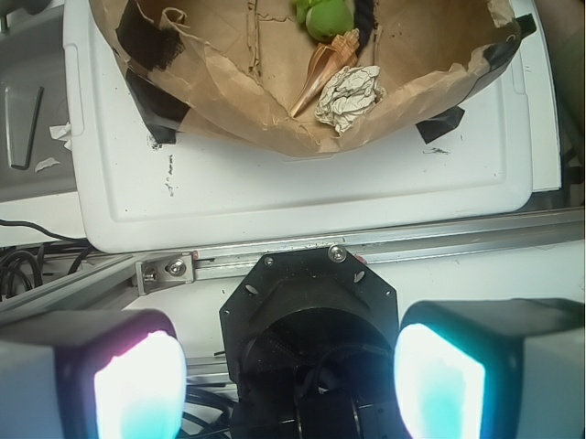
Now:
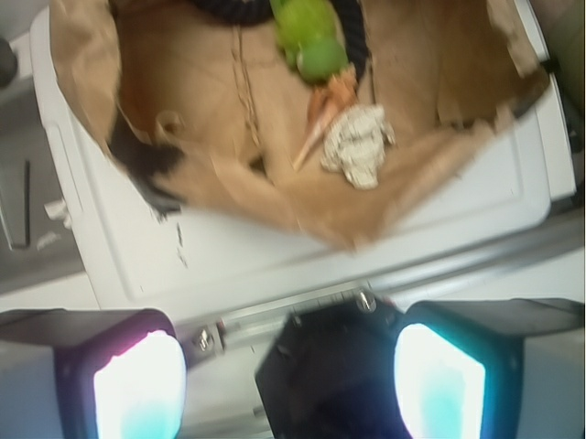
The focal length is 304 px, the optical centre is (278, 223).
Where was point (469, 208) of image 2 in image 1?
[450, 182]
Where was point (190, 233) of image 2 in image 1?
[181, 164]
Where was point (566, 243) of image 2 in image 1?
[544, 233]
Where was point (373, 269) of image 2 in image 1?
[349, 226]
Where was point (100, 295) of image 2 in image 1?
[86, 213]
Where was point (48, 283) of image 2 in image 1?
[40, 198]
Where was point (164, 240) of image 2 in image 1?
[155, 169]
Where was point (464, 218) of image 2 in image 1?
[444, 191]
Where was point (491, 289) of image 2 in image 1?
[463, 264]
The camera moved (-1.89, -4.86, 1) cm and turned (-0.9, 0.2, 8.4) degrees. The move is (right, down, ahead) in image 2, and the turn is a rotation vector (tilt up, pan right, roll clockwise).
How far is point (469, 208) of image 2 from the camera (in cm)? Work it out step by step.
Match in image 1: (450, 182)
Lens distortion: too large to triangulate
Depth ≈ 24.9 cm
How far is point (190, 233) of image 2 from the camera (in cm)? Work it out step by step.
Match in image 1: (181, 164)
Lens distortion: small
Without the rotation = (181, 164) rotated by (0.9, -0.2, -8.4) degrees = (172, 174)
Parallax in y = 174 - 233 = -59 px
Pixels from centre = 174 - 223 = -49 px
Depth = (focal length × move down - pixels from centre × move ahead) / parallax = (304 × (-4.86) - (-49) × 1) / (-59) = (-1477.44 - (-49)) / (-59) = -1428.44 / (-59) = 24.2 cm
